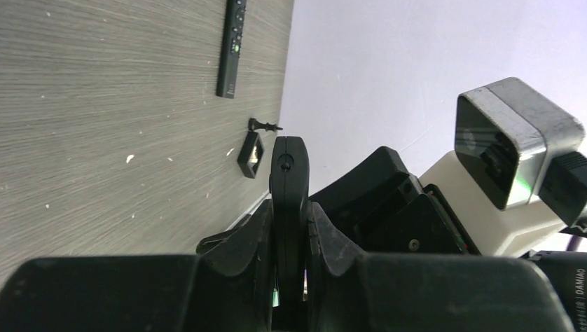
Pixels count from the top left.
What's nearer the camera in this picture, the surface at (229, 205) or the surface at (47, 129)? Answer: The surface at (47, 129) is closer.
Camera-wise, the surface at (34, 188) or the surface at (258, 55), which is closer? Answer: The surface at (34, 188) is the nearer one.
Tell me the distance between the camera and the surface at (326, 130). Answer: It's 31.1 inches away.
What's the depth of the surface at (115, 78) in this frame? Answer: It's 10.1 inches away.
